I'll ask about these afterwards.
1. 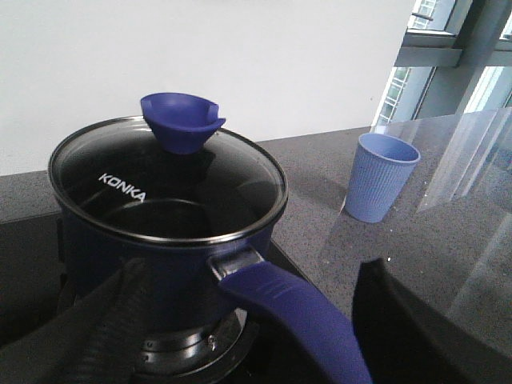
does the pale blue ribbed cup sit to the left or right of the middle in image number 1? right
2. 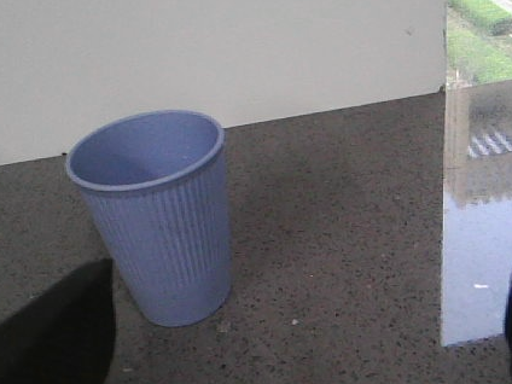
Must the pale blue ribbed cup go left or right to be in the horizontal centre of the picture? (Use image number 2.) right
